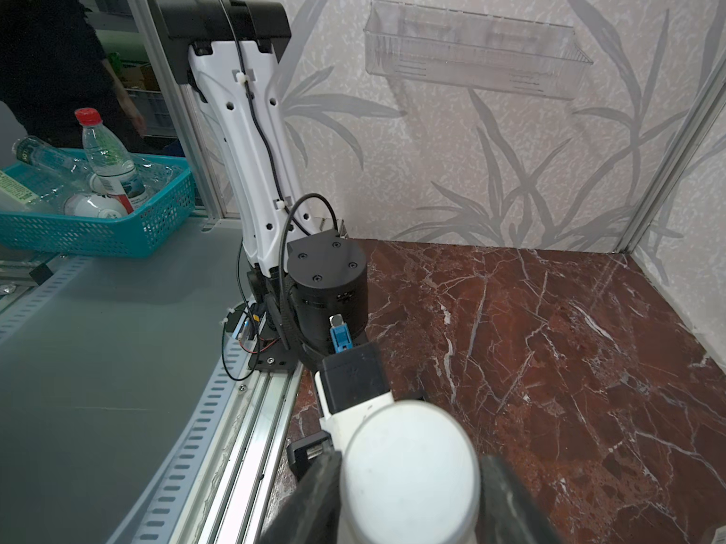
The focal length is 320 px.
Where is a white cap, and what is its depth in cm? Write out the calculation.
Location: (410, 483)
Edge pixels: (340, 482), (479, 482)
Span in the image = 479 − 340 = 139 px
True span ≈ 3.4 cm
Depth = focal length × true span ÷ span in the image = 320 × 3.4 ÷ 139 = 7.8 cm
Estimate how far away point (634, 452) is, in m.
0.438
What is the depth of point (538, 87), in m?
0.529
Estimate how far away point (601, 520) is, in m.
0.378
